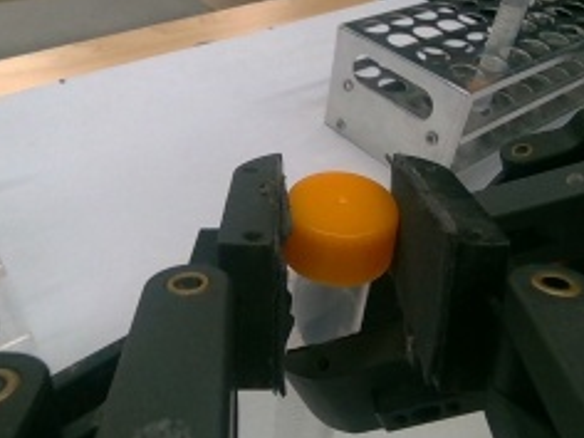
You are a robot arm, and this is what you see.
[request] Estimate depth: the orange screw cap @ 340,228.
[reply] ~0.093 m
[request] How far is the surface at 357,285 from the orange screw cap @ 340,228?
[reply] ~0.012 m
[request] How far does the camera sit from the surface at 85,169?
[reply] ~0.324 m
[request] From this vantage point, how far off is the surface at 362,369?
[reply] ~0.104 m
